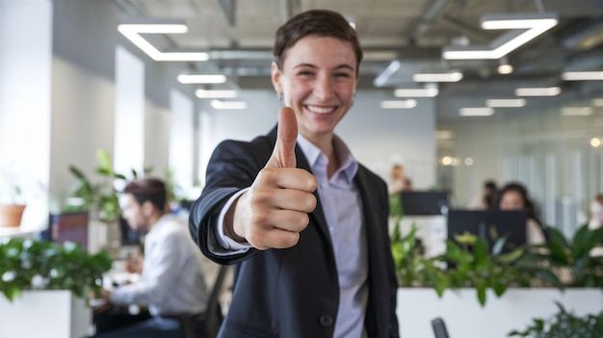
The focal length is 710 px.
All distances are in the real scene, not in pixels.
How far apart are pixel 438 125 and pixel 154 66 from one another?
899 centimetres

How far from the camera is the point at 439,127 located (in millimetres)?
17922

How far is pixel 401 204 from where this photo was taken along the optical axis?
8.34 metres

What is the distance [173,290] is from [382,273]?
2598mm

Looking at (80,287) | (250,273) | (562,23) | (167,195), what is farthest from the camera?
(562,23)

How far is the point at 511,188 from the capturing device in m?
5.95

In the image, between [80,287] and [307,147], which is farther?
[80,287]

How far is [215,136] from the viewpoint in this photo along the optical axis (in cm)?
1488

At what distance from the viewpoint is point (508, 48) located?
662 centimetres

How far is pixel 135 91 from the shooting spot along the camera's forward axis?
1043 cm

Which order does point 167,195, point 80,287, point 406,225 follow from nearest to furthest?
point 80,287
point 167,195
point 406,225

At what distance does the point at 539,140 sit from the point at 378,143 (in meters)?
3.36

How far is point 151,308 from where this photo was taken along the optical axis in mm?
3996

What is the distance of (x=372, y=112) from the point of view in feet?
51.4

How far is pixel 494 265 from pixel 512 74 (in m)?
10.9

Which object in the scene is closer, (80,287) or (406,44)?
(80,287)

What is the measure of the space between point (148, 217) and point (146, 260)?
0.27 m

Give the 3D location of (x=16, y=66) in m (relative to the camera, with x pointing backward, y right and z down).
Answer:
(-6.61, -2.65, -0.95)

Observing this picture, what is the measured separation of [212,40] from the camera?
12336 mm

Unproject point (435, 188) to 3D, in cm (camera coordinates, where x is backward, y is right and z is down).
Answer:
(-1470, 279, 40)

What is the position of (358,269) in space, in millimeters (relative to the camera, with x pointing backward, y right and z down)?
(-1501, 121, 212)

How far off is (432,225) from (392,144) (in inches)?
318
